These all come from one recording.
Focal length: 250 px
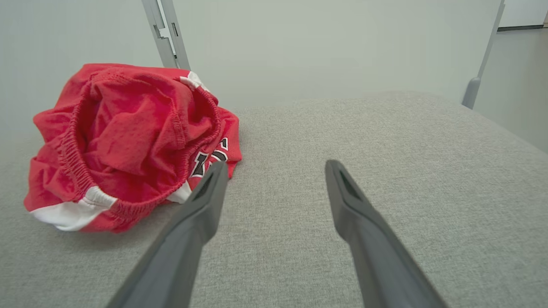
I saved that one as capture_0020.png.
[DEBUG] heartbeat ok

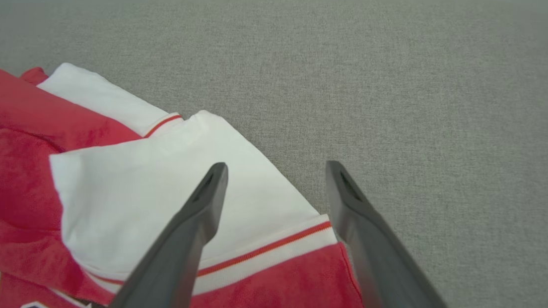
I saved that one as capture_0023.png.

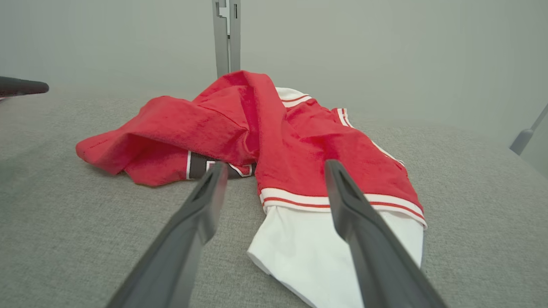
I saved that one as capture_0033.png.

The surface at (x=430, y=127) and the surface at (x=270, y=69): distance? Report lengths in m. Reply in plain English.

Estimated: 0.474 m.

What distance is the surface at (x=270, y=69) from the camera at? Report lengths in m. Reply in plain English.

0.745 m or so.

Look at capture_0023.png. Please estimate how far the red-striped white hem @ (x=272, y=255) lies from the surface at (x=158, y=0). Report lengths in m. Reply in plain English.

About 0.282 m apart.

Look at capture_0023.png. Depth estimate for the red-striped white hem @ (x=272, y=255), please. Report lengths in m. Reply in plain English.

Around 0.141 m.

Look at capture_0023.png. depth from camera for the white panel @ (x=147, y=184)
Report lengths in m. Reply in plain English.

0.145 m or so.

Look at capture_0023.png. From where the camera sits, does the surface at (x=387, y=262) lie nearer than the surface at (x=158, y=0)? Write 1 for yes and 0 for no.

1

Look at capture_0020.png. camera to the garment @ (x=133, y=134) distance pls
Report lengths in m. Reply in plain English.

Close to 0.199 m.

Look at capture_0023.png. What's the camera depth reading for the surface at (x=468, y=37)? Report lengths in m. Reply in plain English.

Around 0.238 m.

